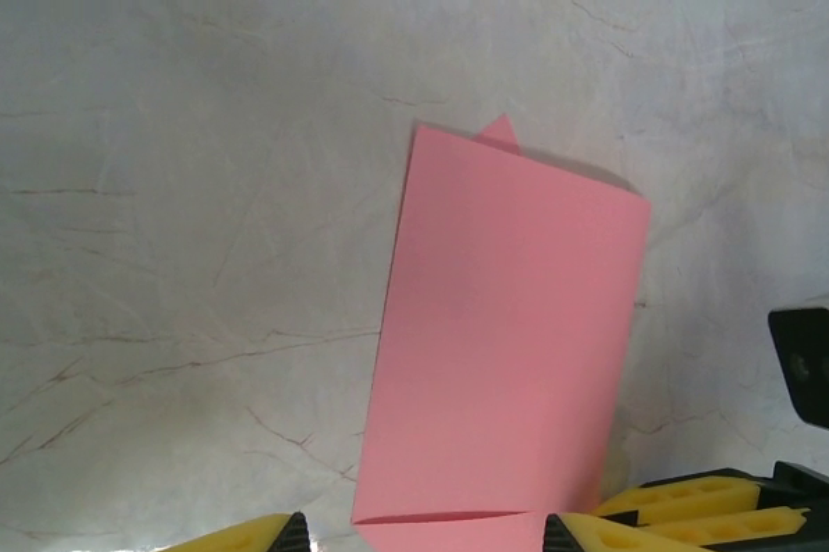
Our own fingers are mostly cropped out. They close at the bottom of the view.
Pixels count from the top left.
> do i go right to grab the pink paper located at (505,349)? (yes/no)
Yes.
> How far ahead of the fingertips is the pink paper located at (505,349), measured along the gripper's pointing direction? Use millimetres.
~71 mm.
